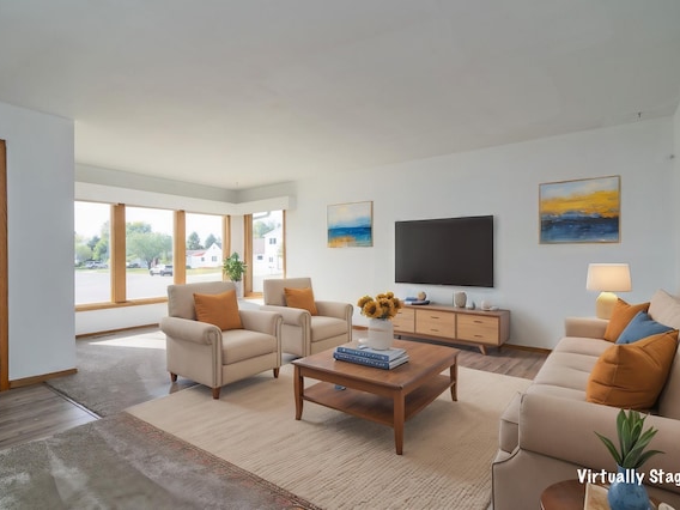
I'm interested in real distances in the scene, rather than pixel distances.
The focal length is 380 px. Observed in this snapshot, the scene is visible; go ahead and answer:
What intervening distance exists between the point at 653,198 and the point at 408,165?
115 inches

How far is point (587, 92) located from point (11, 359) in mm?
5747

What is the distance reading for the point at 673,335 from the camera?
1.78 meters

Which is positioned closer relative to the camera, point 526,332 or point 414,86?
point 414,86

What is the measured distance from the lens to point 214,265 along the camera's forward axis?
25.2 ft

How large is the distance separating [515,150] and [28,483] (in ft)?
17.8

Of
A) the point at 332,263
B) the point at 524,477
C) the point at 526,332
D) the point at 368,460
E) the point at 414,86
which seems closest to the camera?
the point at 524,477

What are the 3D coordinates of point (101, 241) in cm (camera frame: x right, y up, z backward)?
(-387, 23, -614)

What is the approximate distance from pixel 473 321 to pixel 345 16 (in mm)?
3692

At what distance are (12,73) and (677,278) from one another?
613cm

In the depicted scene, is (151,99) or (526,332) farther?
(526,332)

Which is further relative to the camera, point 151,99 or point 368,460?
point 151,99

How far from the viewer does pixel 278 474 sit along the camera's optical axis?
7.08ft

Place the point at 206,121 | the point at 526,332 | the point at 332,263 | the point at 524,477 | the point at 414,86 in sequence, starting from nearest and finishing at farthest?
the point at 524,477 < the point at 414,86 < the point at 206,121 < the point at 526,332 < the point at 332,263

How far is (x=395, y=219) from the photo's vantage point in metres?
5.86

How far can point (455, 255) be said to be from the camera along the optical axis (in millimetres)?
5262

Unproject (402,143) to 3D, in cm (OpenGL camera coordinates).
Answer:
(78, 140, -476)

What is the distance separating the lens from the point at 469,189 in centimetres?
518

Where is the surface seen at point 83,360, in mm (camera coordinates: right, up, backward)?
(-3012, -1241, -4440)

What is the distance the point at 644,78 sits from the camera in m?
3.06

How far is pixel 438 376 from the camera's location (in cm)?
327

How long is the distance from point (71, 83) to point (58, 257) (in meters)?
1.77

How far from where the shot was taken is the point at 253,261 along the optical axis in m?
8.08
